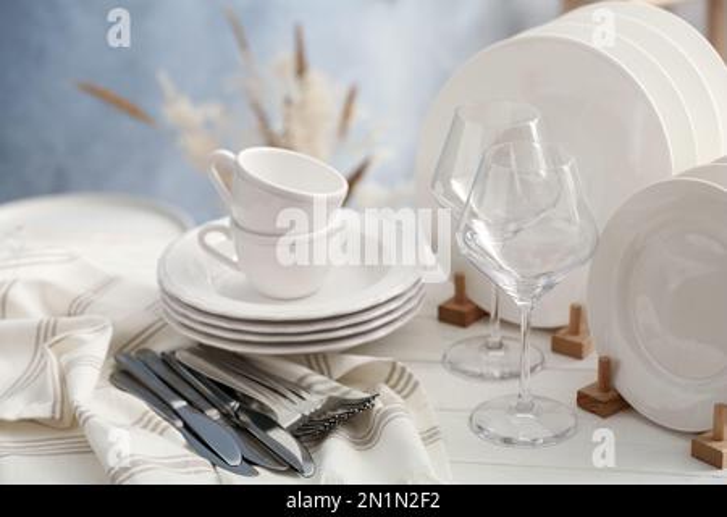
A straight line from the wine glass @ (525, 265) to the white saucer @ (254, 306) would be 0.25 meters long.
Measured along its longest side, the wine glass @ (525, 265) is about 0.22 meters.
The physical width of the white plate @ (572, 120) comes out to 0.23 meters.
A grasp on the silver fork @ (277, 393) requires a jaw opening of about 0.03 meters.
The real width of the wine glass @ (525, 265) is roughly 0.09 meters.
